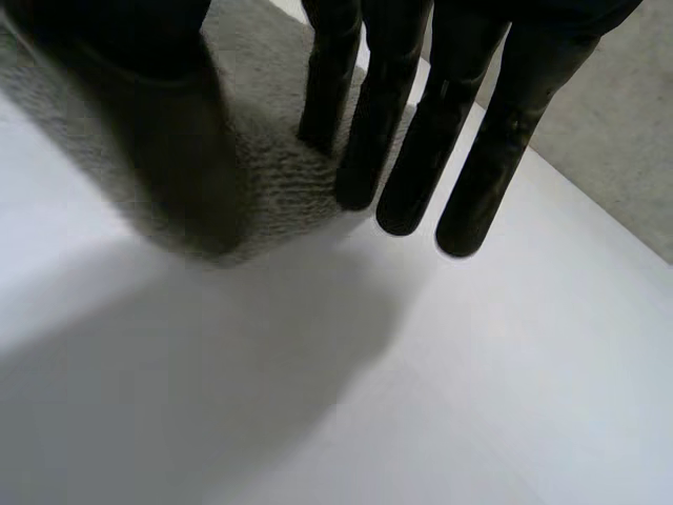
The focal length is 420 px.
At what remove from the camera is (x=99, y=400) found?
0.116 m

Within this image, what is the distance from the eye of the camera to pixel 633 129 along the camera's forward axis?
537 millimetres

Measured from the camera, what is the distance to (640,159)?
0.542 m

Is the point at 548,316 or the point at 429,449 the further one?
the point at 548,316

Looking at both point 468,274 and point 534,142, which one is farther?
point 534,142

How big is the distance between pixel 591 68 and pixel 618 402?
48.9 centimetres

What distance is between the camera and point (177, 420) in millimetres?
121

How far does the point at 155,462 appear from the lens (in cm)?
11.2

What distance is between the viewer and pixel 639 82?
0.518 meters

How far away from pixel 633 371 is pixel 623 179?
41.4 centimetres

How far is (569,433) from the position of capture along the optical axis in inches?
7.31

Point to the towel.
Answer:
[274,178]

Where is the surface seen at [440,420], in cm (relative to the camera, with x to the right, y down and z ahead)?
(4.1, 6.6, 15.8)

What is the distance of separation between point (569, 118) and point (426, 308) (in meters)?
0.513

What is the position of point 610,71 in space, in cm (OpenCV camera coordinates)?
(35.9, -23.0, 53.0)

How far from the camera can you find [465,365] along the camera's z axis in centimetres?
18.6

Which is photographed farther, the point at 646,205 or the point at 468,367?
the point at 646,205

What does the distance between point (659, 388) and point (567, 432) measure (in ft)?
0.371
